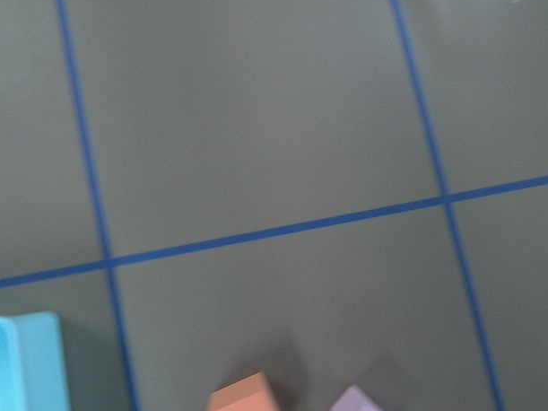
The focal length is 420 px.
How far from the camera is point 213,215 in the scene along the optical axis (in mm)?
479

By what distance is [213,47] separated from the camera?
0.497 m

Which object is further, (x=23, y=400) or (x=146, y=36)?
(x=146, y=36)

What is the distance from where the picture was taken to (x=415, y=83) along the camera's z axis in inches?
19.81

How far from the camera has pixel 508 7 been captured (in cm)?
51.7

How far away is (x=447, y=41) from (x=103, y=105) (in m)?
0.421

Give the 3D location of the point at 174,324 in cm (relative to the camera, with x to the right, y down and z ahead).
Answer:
(-11.1, 13.3, 46.6)

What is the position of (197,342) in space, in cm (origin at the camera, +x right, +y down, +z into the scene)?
(-8.5, 15.3, 46.5)

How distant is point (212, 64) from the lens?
49.5 cm

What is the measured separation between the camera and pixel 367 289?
0.479m

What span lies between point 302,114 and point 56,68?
0.967 ft

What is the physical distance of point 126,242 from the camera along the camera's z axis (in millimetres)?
472

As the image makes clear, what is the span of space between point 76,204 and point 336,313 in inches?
12.65

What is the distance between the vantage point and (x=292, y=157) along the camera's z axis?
489mm

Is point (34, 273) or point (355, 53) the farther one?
point (355, 53)

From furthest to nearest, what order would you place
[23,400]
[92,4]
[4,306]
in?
1. [92,4]
2. [4,306]
3. [23,400]

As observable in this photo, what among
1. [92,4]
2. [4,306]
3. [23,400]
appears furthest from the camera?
[92,4]

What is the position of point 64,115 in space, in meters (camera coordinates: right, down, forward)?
(-0.244, -0.105, 0.482)

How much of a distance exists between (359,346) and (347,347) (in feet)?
0.044

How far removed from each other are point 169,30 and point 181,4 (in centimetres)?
3.6

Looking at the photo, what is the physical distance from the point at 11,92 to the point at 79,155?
0.110m

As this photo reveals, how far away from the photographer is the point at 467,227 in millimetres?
491

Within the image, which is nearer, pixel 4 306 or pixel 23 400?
pixel 23 400
